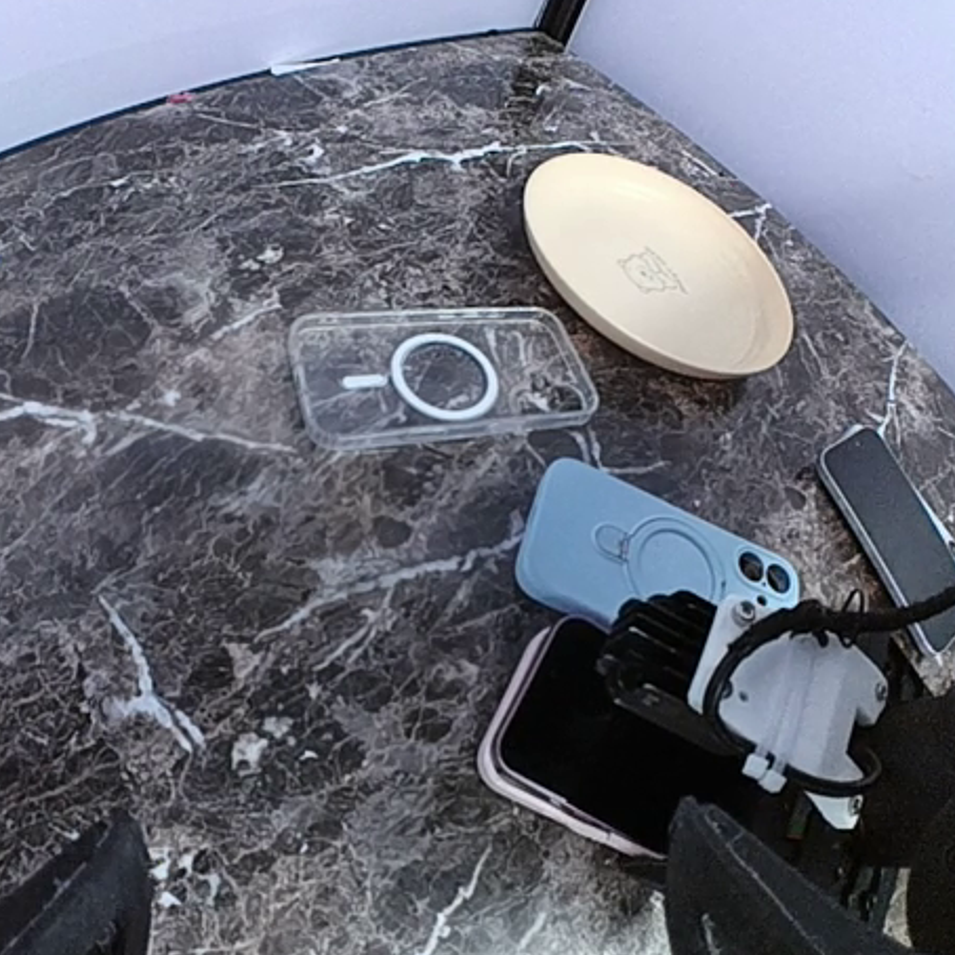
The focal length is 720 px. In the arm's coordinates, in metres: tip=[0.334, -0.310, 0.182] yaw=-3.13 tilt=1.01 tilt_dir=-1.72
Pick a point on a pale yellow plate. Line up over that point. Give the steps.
Pale yellow plate: at (669, 278)
Where the gripper would land: (292, 874)
Error right in the picture ≈ 0.224 m
Error up in the picture ≈ 0.345 m
Picture right, in the arm's axes = (cos(yaw), sin(yaw)) = (cos(-3.13), sin(-3.13)) = (-1.000, -0.012)
Picture up, in the arm's axes = (-sin(yaw), cos(yaw)) = (0.012, -1.000)
Move = error right × picture right + error up × picture up = 0.224 × (-1.000, -0.012) + 0.345 × (0.012, -1.000) = (-0.220, -0.348) m
Target = tip + move = (0.334, -0.310) + (-0.220, -0.348) = (0.114, -0.658) m
Length of the move = √((-0.220)² + (-0.348)²) = 0.412 m
Already lined up (within 0.02 m)? 0.412 ≥ 0.02, so no
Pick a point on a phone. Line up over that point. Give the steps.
Phone: at (907, 545)
Where the gripper would land: (292, 874)
Error right in the picture ≈ 0.359 m
Error up in the picture ≈ 0.156 m
Picture right, in the arm's axes = (cos(yaw), sin(yaw)) = (cos(-3.13), sin(-3.13)) = (-1.000, -0.012)
Picture up, in the arm's axes = (-sin(yaw), cos(yaw)) = (0.012, -1.000)
Move = error right × picture right + error up × picture up = 0.359 × (-1.000, -0.012) + 0.156 × (0.012, -1.000) = (-0.357, -0.160) m
Target = tip + move = (0.334, -0.310) + (-0.357, -0.160) = (-0.023, -0.470) m
Length of the move = √((-0.357)² + (-0.160)²) = 0.391 m
Already lined up (within 0.02 m)? 0.391 ≥ 0.02, so no
